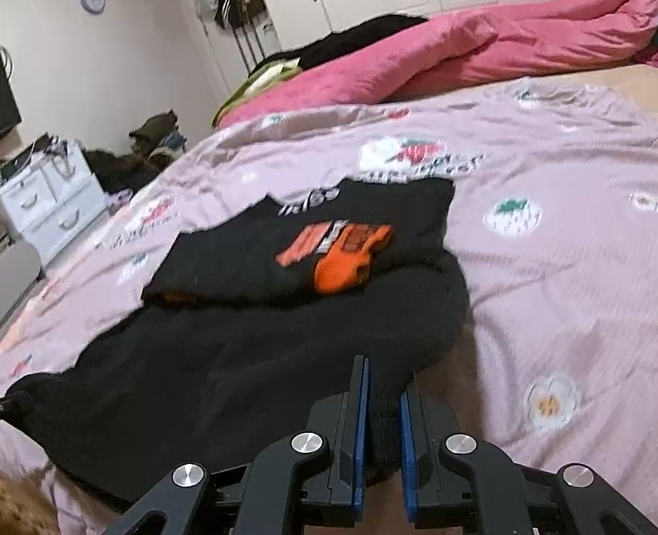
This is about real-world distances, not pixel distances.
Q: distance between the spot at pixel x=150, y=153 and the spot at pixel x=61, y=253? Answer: 102 cm
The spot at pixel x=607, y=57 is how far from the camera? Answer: 78 cm
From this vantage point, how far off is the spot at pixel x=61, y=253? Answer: 146 cm
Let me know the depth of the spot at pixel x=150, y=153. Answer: 223 cm
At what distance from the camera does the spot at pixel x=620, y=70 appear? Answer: 75 cm
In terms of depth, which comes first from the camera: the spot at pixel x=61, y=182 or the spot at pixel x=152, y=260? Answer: the spot at pixel x=152, y=260
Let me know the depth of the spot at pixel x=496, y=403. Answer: 19 cm
